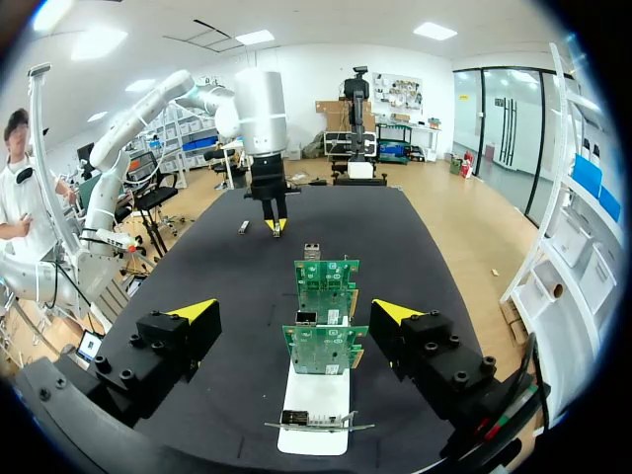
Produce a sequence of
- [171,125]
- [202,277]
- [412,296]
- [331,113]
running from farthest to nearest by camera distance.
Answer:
[171,125], [331,113], [202,277], [412,296]

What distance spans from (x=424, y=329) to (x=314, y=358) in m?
0.14

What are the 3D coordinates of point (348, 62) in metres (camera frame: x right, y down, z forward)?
(0.814, -3.052, 2.817)

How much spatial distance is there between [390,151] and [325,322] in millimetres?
3818

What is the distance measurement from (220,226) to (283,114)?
1.169ft

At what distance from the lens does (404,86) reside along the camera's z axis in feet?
9.61

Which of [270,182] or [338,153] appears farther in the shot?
[338,153]

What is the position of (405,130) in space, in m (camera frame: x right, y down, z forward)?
(1.976, -1.932, 3.363)

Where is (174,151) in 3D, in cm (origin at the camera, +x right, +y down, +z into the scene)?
(-245.9, -150.6, 322.4)

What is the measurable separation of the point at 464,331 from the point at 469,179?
383.6 cm

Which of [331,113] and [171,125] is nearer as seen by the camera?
[331,113]

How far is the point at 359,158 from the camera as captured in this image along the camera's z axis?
195.6cm

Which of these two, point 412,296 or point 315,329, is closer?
point 315,329

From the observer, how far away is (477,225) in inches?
64.97

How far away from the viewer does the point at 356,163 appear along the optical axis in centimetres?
192.0

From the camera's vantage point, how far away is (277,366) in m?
0.24

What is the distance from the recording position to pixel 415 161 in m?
3.51

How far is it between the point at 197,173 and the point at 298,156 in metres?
2.22

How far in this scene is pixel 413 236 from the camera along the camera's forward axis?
0.46 metres

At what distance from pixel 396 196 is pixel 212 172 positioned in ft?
13.28

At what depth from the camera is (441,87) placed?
2.76 m

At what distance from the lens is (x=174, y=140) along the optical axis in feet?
12.05

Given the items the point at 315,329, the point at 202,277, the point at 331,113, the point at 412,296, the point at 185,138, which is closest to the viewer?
the point at 315,329
